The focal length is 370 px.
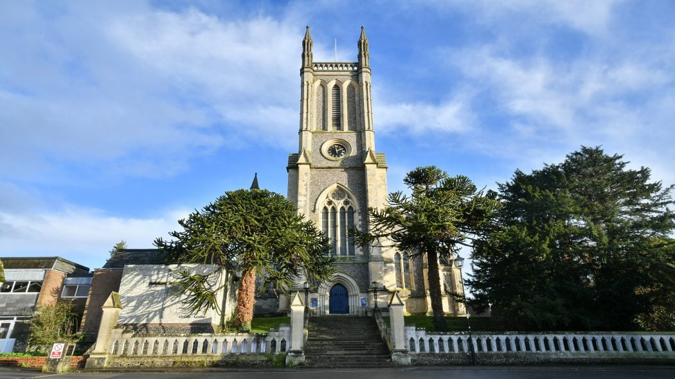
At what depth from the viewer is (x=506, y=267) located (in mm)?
19812

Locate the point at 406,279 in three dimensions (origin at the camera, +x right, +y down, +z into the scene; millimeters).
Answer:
(6263, 8185, 33625)

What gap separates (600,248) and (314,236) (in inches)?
585

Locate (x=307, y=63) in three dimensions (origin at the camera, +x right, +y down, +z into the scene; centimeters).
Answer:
(-284, -1201, 3528)

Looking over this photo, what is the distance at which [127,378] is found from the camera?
1209 cm

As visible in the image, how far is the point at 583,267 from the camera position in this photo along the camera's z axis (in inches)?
750

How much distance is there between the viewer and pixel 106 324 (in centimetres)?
1552

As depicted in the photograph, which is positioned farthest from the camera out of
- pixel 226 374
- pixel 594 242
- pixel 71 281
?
pixel 71 281

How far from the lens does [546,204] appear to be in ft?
69.9

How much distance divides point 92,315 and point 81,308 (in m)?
3.15

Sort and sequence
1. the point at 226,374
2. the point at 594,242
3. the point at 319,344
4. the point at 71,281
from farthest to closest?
the point at 71,281
the point at 594,242
the point at 319,344
the point at 226,374

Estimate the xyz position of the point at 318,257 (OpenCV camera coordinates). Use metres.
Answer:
(-1.17, 4.23, 22.91)

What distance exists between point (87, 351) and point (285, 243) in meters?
9.64

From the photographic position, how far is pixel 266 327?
829 inches

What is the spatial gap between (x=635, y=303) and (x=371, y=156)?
18.8 m

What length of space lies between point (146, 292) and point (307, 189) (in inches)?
515

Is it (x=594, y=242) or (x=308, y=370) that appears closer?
(x=308, y=370)

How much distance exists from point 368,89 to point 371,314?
2003 cm

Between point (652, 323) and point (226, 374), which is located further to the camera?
point (652, 323)

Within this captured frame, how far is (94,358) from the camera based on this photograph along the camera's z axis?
14.9 m

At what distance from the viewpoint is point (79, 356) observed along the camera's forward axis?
15438 mm

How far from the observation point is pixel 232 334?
15633 mm
